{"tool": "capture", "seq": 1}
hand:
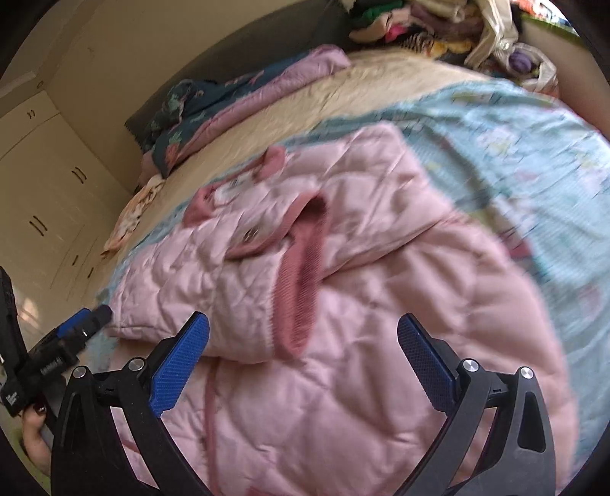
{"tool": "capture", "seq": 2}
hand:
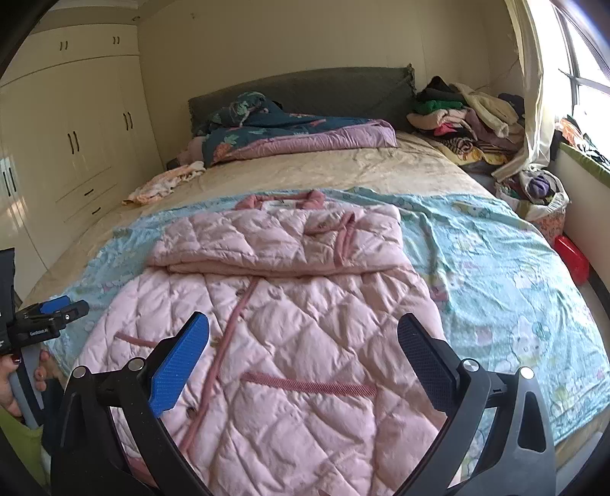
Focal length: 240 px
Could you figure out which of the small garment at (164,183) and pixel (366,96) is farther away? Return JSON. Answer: {"result": "pixel (366,96)"}
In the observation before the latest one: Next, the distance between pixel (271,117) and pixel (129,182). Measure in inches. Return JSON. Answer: {"result_in": 95.4}
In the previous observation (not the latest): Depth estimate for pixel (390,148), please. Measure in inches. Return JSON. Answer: {"result_in": 9.1}
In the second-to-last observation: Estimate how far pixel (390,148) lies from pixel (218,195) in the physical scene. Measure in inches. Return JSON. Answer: {"result_in": 13.0}
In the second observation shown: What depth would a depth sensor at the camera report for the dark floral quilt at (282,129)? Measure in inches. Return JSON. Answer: {"result_in": 51.3}
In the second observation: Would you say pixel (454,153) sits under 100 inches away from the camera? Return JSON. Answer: {"result": true}
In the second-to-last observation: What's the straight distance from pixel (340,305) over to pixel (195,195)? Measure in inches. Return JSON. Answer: {"result_in": 16.0}
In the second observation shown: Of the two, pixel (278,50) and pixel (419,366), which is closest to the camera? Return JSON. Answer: {"result": "pixel (419,366)"}
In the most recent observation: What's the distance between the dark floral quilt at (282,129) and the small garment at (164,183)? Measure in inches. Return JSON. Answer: {"result_in": 30.4}
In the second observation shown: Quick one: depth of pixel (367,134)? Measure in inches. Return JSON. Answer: {"result_in": 46.3}
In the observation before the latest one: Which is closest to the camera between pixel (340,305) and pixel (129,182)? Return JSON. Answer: {"result": "pixel (340,305)"}
